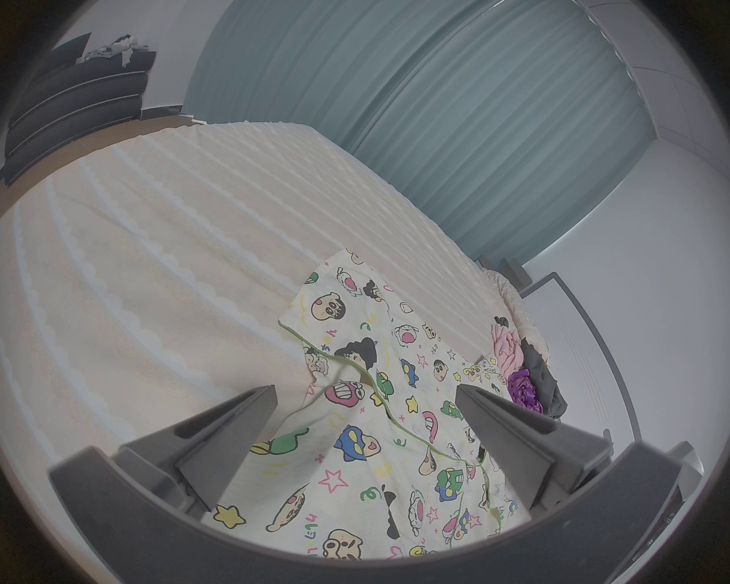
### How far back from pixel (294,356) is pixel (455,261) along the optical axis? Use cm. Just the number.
69.2

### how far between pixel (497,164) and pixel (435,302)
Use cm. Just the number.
128.1

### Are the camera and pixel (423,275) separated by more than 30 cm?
yes

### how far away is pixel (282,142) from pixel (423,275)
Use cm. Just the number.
62.9

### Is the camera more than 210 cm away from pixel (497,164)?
no

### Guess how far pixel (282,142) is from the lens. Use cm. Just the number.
53.1

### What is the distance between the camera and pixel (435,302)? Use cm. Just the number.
48.8

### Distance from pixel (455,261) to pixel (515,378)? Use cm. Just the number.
58.2

